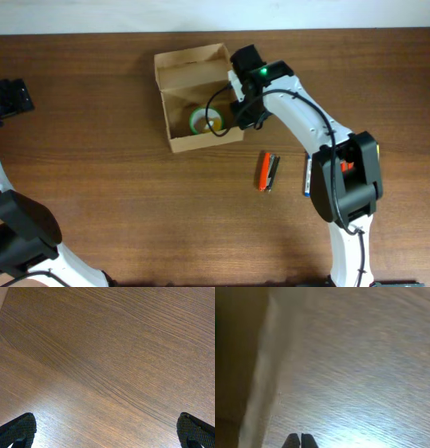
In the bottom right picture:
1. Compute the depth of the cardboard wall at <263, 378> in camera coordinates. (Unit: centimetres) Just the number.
14.6
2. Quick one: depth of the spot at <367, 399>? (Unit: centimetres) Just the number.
15.8
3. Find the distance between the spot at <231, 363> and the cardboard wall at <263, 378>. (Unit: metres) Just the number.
0.023
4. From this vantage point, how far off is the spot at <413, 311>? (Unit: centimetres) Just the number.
14.5
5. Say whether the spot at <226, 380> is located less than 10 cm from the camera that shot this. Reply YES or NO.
NO
